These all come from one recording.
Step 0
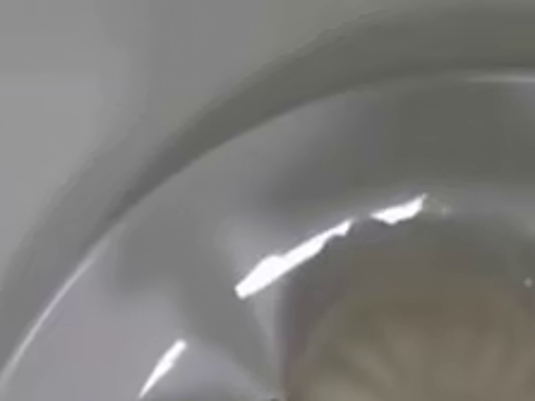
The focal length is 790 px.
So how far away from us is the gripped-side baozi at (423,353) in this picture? Approx. 221 mm
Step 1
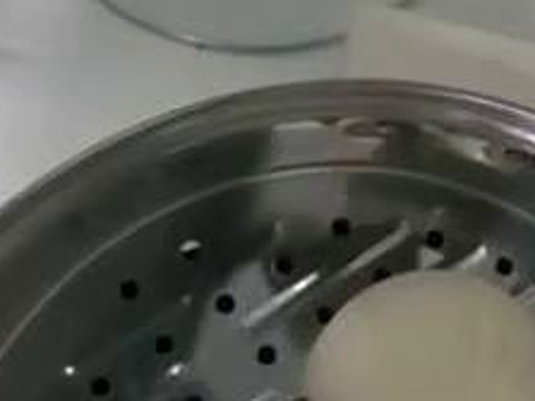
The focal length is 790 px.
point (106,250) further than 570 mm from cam No
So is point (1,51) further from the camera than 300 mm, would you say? Yes
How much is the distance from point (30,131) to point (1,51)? Approx. 51 mm
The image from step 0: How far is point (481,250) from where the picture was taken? Approx. 224 mm
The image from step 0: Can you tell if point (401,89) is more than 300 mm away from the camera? No
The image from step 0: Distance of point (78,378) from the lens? Approx. 225 mm
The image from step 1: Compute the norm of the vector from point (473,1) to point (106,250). Approx. 307 mm
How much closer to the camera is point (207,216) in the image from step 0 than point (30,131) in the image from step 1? 245 mm
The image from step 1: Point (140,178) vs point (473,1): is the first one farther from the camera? No
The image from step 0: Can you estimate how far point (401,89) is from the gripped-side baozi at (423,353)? Approx. 75 mm
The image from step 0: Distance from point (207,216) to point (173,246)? Approx. 12 mm
